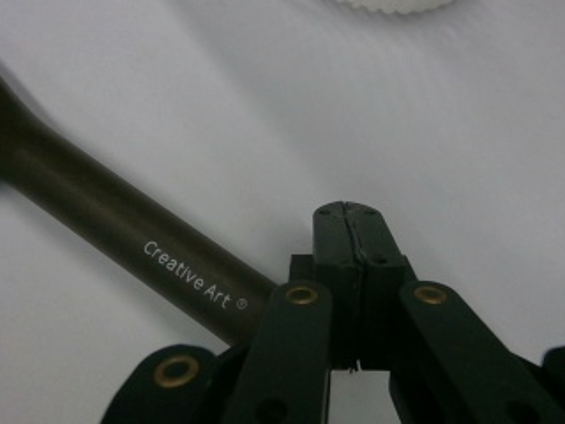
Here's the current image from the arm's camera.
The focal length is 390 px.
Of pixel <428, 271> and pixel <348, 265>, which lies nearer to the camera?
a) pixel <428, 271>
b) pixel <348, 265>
b) pixel <348, 265>
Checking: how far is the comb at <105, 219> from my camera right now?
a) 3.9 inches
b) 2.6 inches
a) 3.9 inches
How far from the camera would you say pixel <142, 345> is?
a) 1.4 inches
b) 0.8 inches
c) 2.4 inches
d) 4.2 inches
d) 4.2 inches
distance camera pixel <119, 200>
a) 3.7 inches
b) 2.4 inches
a) 3.7 inches
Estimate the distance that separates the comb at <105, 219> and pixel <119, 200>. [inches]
0.3 inches
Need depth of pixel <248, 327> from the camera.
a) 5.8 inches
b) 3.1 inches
b) 3.1 inches
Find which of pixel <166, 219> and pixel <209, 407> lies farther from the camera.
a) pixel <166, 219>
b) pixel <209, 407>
a) pixel <166, 219>
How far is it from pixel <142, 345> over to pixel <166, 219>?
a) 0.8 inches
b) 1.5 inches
b) 1.5 inches
